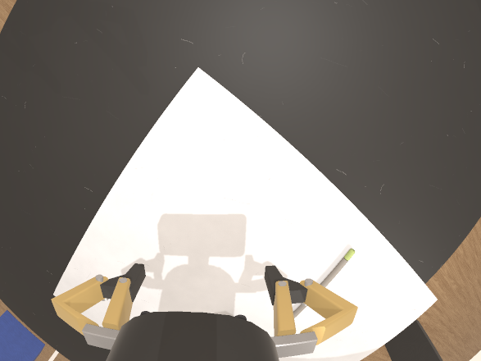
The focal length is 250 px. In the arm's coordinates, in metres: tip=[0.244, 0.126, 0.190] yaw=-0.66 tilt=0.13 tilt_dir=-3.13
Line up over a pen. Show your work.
Pen: at (330, 276)
Going straight down, the gripper lands at: (220, 208)
Gap right in the picture ≈ 0.126 m
Gap up in the picture ≈ -0.081 m
Picture right, in the arm's axes = (cos(yaw), sin(yaw)) = (cos(-0.66), sin(-0.66)) = (0.790, -0.613)
Picture up, in the arm's axes = (-sin(yaw), cos(yaw)) = (0.613, 0.790)
Move = gap right × picture right + gap up × picture up = 0.126 × (0.790, -0.613) + (-0.081) × (0.613, 0.790) = (0.050, -0.141) m
New position = tip + move = (0.244, 0.126) + (0.050, -0.141) = (0.294, -0.015) m
Length of the move = √(0.050² + (-0.141)²) = 0.150 m
Lined up to begin with (within 0.02 m)? 0.150 ≥ 0.02, so no
